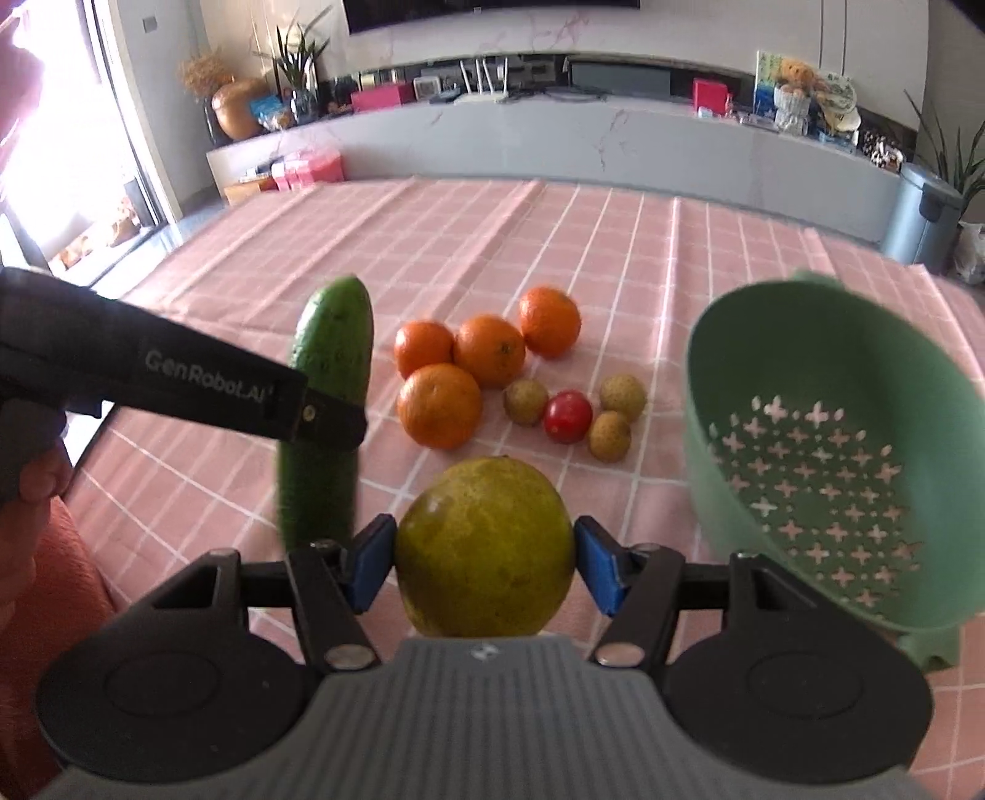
### How wide does the small brown fruit at pixel [610, 437] measure?
1: 2.3 centimeters
2: 4.7 centimeters
3: 1.1 centimeters
1

### The orange at pixel [439, 404] — how wide is it in reality?
1: 4.6 centimeters
2: 3.3 centimeters
3: 9.0 centimeters
4: 6.4 centimeters
1

### The orange at pixel [439, 404] and the green cucumber at pixel [333, 340]: distance?
1: 8.7 centimeters
2: 16.2 centimeters
1

